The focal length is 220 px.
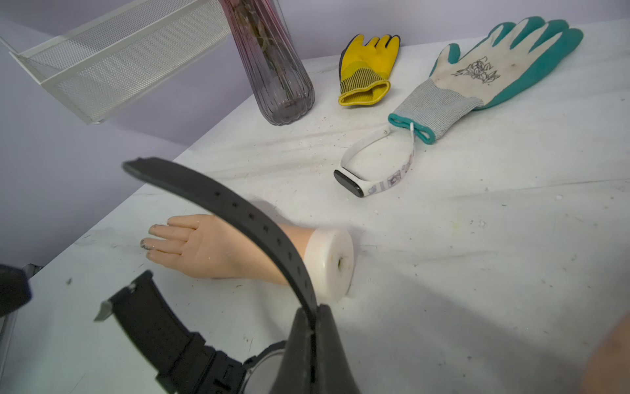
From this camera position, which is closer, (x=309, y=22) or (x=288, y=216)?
(x=288, y=216)

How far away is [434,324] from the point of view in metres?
0.140

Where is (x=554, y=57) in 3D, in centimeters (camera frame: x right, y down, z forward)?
(25.9, -13.3, 23.4)

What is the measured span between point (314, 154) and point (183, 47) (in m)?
0.292

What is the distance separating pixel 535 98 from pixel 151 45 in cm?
49.6

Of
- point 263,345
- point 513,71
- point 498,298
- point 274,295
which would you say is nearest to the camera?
point 498,298

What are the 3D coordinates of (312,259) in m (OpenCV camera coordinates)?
(0.001, 0.042, 0.148)

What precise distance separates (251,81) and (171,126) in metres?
0.269

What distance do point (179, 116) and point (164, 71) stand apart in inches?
6.03

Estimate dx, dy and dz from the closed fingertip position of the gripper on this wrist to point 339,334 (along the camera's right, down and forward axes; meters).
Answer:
(0.019, 0.043, 0.061)

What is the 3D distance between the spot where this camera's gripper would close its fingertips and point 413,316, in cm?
8.9

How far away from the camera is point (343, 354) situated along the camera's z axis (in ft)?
0.223

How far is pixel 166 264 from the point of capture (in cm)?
23.5

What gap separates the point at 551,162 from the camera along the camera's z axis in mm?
178

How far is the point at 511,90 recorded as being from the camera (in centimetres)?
23.3

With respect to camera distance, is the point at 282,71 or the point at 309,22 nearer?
the point at 282,71

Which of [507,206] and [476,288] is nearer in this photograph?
[476,288]

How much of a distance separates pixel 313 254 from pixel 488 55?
12.29 inches

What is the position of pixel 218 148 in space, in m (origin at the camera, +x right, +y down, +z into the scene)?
(-0.182, -0.081, 0.435)

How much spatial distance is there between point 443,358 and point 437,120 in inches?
8.17

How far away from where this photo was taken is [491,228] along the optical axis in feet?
0.538

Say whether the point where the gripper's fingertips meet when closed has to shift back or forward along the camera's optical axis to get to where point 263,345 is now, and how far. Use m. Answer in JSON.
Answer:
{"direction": "forward", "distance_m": 0.074}

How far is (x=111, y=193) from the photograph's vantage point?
0.464 metres

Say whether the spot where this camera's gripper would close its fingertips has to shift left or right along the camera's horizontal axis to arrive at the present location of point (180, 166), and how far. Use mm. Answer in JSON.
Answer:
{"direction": "left", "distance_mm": 38}

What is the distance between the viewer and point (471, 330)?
13.2cm

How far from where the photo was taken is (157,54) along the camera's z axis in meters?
0.346

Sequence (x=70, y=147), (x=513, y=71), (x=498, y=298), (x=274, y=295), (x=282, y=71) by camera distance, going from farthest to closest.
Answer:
(x=70, y=147) > (x=282, y=71) > (x=513, y=71) > (x=274, y=295) > (x=498, y=298)
